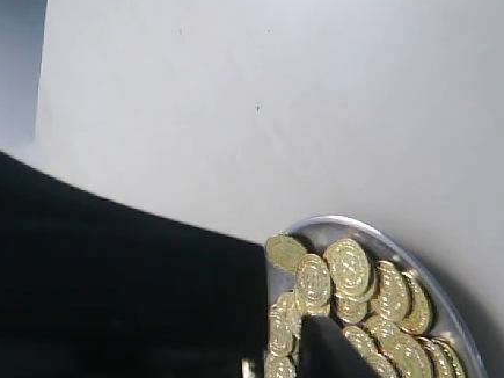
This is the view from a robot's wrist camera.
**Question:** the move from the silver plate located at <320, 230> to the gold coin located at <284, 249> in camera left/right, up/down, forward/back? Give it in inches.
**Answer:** 0.8 inches to the left, 0.6 inches down, 1.1 inches forward

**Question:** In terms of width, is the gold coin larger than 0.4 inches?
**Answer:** yes

